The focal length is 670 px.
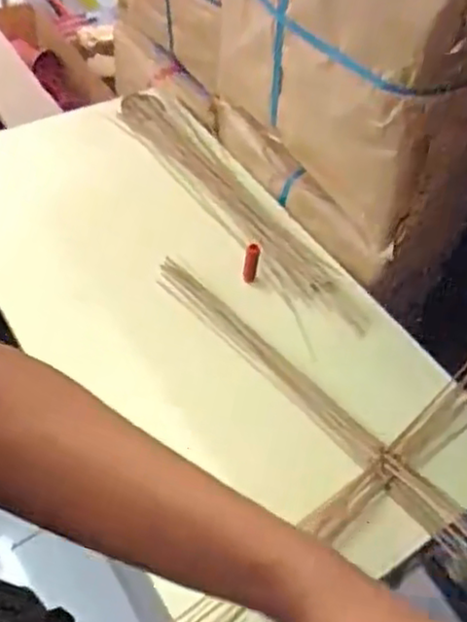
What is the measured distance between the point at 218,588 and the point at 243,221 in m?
0.65

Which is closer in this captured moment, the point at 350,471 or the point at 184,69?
the point at 350,471

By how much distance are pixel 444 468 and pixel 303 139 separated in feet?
1.36

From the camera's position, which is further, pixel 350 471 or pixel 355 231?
pixel 355 231

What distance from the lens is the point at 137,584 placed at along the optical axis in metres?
1.24

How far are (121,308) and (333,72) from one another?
0.38 meters

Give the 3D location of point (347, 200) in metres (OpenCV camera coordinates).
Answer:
(0.140, -0.136, 0.815)

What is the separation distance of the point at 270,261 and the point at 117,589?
717mm

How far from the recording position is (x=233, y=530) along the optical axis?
0.33m

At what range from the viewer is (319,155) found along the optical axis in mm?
801

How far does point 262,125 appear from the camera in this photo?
913 mm

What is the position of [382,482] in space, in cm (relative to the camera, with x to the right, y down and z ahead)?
(15.1, 17.2, 68.8)

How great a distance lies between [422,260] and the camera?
83.1 cm

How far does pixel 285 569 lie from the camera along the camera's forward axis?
31.5cm

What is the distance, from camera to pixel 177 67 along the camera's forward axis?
3.888 ft

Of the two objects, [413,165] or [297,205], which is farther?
[297,205]

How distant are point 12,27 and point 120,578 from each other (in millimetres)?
1229

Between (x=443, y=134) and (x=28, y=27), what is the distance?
1.22 m

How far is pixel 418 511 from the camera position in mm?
674

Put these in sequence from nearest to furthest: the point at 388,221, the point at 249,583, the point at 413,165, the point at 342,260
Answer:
the point at 249,583
the point at 413,165
the point at 388,221
the point at 342,260

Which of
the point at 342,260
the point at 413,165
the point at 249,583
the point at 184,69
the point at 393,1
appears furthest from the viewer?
the point at 184,69

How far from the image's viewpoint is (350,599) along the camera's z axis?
30.6 cm

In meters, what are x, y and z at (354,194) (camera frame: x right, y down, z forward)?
(0.146, -0.141, 0.800)
